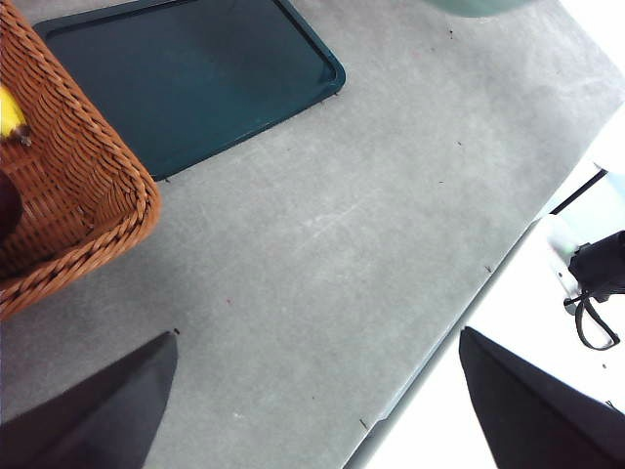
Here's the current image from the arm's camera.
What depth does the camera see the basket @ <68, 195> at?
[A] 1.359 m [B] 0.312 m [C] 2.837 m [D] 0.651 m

B

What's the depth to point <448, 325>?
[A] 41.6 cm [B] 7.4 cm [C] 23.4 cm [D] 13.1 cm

A

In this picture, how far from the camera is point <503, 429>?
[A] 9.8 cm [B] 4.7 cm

A

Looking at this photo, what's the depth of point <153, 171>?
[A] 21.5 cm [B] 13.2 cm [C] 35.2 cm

C

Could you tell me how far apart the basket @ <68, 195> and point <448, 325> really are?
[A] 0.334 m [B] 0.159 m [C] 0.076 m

A

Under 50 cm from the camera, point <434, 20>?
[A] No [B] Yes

A

